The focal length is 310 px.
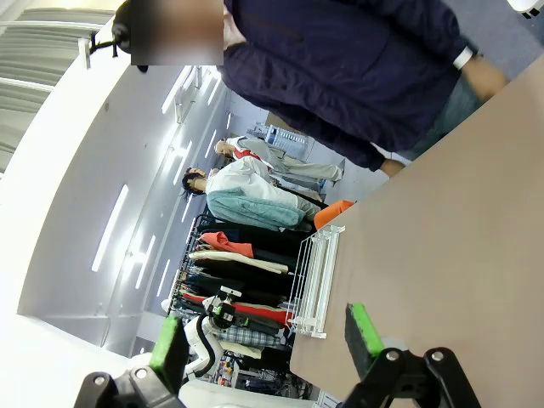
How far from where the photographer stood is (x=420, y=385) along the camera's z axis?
3.40 inches

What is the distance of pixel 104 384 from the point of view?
3.12 inches

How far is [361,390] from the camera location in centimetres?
8.2

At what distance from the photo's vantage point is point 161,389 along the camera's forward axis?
0.270ft

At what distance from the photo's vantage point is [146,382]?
83 millimetres
